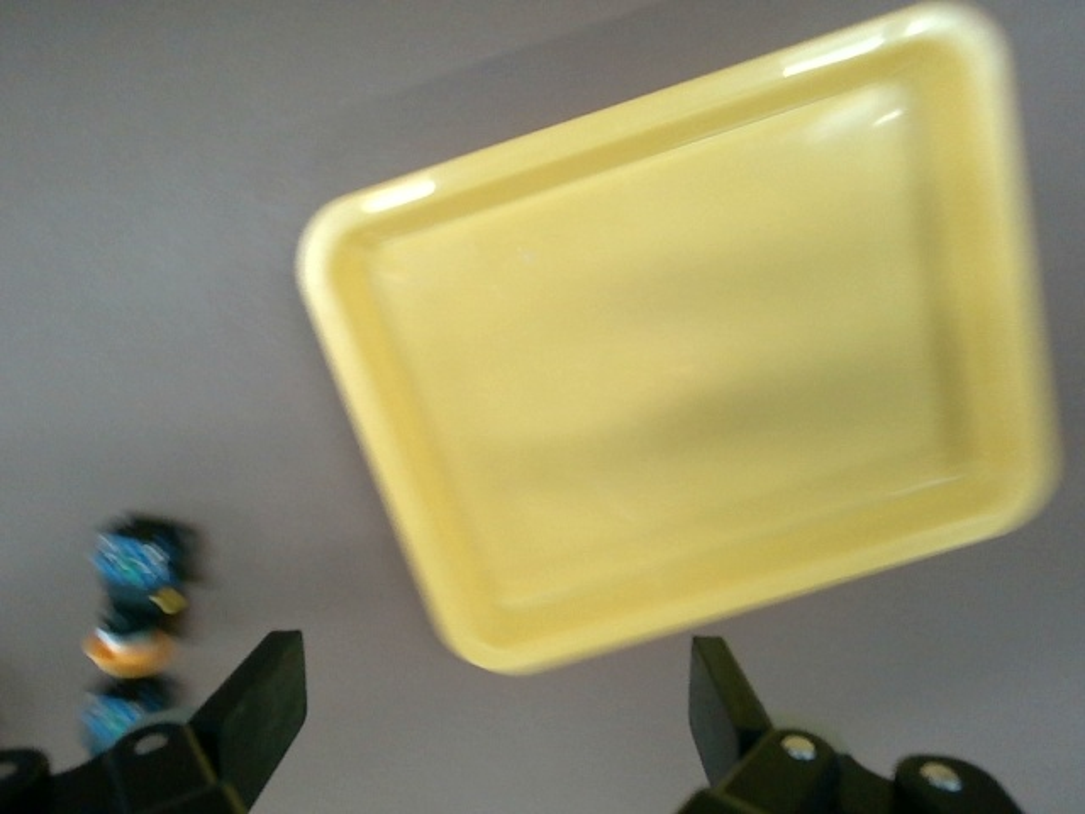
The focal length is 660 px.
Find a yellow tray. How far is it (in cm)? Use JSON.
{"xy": [687, 355], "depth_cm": 34.8}
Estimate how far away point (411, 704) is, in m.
0.40
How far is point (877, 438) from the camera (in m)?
0.36
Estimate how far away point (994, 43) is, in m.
0.29
